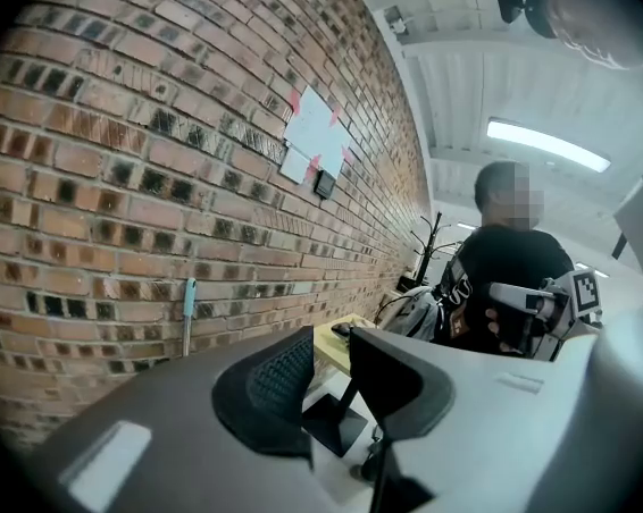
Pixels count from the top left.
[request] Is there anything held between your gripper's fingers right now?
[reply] No, the dark fingers look empty, with a gap between them.
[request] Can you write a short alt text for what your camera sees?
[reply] A fisheye view past a robot gripper shows a person in a black shirt beside a long brick wall.
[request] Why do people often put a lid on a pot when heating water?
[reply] A lid traps heat and steam, so the water boils sooner and uses less energy.
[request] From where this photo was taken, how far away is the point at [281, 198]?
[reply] 20.1 inches
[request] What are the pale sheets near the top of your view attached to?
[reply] They are stuck on the brick wall with pinkish-red tape.
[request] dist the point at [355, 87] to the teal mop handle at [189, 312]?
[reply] 40.0 inches
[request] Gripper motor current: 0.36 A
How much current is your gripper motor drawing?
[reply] 0.36 A
